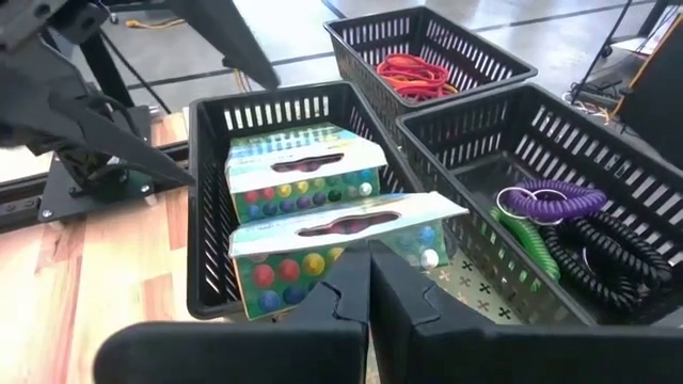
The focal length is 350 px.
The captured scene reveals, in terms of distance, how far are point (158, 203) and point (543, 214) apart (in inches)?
16.68

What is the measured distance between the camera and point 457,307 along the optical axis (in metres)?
0.065

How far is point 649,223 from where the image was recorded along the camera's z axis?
0.612ft

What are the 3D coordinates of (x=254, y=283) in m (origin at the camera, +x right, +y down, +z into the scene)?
(-0.027, 0.028, 0.109)

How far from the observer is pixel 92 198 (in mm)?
412

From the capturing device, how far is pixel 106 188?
42.3 cm

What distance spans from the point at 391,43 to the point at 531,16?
143.42 inches

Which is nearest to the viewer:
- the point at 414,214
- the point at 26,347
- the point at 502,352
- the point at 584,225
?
the point at 502,352

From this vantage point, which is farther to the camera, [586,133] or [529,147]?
[529,147]

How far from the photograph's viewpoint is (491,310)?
0.180 meters

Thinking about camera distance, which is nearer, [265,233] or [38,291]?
[265,233]

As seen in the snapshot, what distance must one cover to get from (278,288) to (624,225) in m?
0.202

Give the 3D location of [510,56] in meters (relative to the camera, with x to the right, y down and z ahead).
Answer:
(0.133, -0.107, 0.264)

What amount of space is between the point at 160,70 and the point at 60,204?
8.112 ft

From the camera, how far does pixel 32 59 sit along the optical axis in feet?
0.437

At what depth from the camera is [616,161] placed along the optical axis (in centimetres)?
19.8

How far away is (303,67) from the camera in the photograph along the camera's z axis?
8.050ft
